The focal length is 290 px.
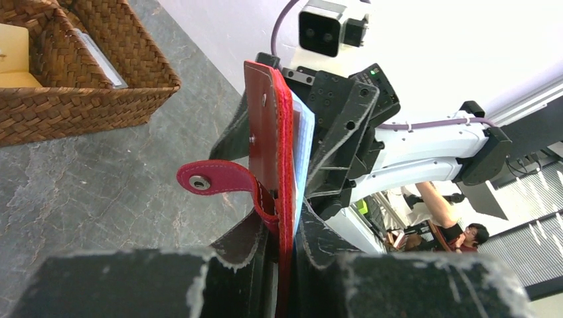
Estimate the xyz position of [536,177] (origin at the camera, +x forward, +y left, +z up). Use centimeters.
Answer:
(383.3, -337.2, -24.3)

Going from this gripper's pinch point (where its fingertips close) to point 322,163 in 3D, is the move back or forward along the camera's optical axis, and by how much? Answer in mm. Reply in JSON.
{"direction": "forward", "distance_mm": 71}

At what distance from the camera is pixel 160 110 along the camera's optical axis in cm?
42.8

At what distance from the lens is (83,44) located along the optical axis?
10.36 inches

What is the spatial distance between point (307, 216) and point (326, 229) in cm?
1.2

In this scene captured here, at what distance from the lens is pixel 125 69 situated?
384 mm

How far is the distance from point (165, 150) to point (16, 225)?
0.190 m

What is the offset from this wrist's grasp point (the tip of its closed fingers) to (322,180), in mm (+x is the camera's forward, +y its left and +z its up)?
(103, -34, 0)

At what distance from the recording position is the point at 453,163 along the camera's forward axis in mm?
477

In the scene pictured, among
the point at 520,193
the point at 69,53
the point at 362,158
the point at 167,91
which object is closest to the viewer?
the point at 69,53

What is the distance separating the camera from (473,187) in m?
1.022

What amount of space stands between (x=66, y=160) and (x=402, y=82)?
0.680m

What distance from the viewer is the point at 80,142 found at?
29.6 cm

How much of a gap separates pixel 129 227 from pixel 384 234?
965mm

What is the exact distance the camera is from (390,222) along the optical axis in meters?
1.458

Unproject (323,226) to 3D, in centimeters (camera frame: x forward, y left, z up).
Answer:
(9.5, -1.2, -2.2)

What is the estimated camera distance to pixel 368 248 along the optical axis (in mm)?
862

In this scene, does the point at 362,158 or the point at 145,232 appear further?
the point at 362,158

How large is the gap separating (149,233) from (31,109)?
15.5 centimetres

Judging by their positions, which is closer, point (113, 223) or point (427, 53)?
point (113, 223)

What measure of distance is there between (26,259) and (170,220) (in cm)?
13.8

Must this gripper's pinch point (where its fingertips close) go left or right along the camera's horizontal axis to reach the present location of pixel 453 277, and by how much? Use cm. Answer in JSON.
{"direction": "right", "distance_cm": 2.0}

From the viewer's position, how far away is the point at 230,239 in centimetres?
8.4

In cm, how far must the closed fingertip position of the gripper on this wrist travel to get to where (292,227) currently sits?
6.1

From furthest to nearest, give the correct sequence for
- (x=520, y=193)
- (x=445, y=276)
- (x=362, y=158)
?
1. (x=520, y=193)
2. (x=362, y=158)
3. (x=445, y=276)

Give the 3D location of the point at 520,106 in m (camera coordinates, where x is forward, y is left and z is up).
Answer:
(0.694, -0.572, 0.129)

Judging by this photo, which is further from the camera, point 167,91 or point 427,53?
point 427,53
